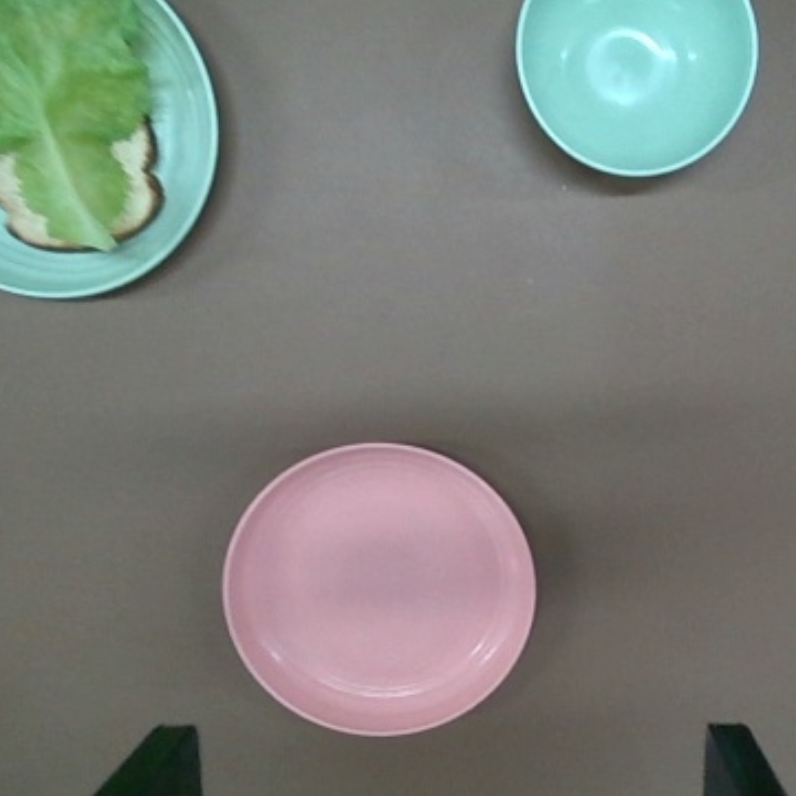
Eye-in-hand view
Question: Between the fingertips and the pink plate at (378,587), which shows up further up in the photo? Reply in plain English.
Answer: The pink plate at (378,587) is further up in the photo.

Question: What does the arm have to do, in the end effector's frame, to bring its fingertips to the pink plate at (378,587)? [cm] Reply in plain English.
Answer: Go 7.8 centimetres left, 8.4 centimetres down and 39.8 centimetres forward.

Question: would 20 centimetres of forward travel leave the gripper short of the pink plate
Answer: yes

